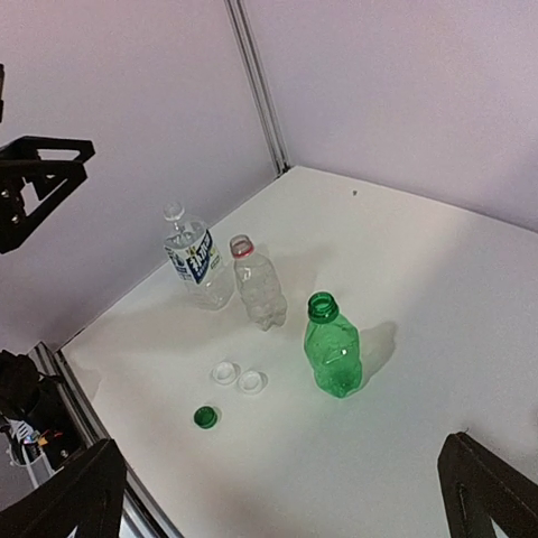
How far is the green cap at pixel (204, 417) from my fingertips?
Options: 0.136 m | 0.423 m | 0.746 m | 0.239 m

0.423 m

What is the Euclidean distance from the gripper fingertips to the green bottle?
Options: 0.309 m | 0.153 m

0.309 m

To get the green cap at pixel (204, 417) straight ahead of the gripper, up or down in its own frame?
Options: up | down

down

